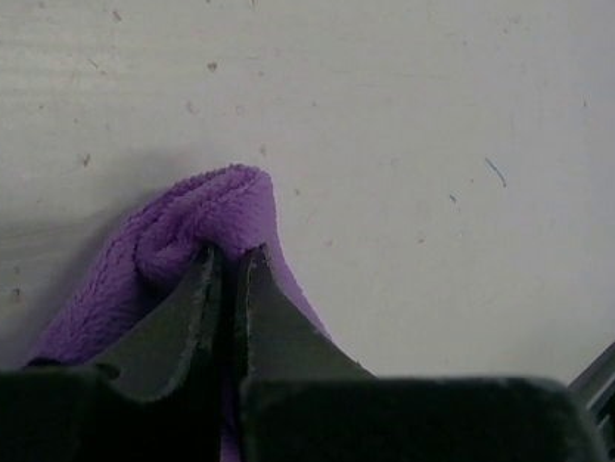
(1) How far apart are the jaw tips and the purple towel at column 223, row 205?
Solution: 1.6 cm
